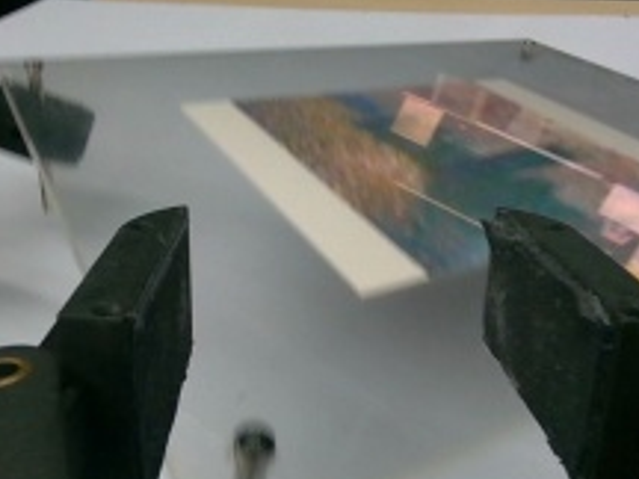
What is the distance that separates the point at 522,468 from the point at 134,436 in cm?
17.6

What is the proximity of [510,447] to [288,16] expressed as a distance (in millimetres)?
444

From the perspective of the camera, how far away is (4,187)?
401 mm

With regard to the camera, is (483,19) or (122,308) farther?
(483,19)

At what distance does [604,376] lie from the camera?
0.074 m

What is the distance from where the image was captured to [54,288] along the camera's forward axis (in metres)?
0.317

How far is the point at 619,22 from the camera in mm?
451

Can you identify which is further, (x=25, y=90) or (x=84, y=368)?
(x=25, y=90)

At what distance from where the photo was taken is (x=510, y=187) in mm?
244

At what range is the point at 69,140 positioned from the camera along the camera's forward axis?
0.739 feet

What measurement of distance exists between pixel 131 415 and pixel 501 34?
45.7cm

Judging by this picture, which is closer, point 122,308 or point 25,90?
point 122,308

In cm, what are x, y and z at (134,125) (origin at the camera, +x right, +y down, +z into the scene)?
(-7.1, -4.4, 24.3)

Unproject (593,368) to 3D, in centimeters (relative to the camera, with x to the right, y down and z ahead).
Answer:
(3.1, 1.4, 7.5)

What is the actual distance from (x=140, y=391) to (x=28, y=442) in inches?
0.69

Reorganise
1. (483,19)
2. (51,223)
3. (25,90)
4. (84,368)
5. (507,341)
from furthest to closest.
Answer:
(483,19) > (51,223) > (25,90) > (507,341) > (84,368)

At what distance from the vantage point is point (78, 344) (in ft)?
0.224

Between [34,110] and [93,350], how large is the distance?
202mm

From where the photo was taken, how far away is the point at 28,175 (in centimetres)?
40.8

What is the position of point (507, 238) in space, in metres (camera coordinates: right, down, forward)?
(0.027, 0.000, 0.095)

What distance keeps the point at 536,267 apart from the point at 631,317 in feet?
0.055

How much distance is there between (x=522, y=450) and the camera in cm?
22.1

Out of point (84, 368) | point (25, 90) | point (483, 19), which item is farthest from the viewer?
point (483, 19)
